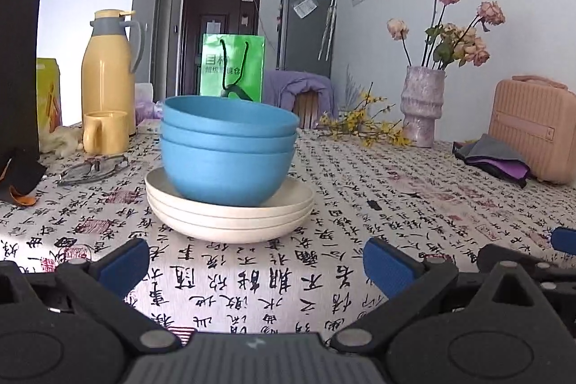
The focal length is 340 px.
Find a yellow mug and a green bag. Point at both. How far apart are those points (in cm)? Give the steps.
Yellow mug: at (104, 131), depth ≈ 61.2 cm
Green bag: at (231, 65), depth ≈ 89.8 cm
Gap across the image ≈ 30.5 cm
Depth gap = 89.8 - 61.2 = 28.6 cm
Total distance = √(gap across the image² + depth gap²) = √(30.5² + 28.6²) = 41.8 cm
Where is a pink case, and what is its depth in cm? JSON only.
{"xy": [538, 127], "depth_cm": 62.6}
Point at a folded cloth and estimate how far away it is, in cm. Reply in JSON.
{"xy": [492, 156], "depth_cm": 67.6}
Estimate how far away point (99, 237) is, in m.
0.321
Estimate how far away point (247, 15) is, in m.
4.962
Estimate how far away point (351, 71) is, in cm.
280.6
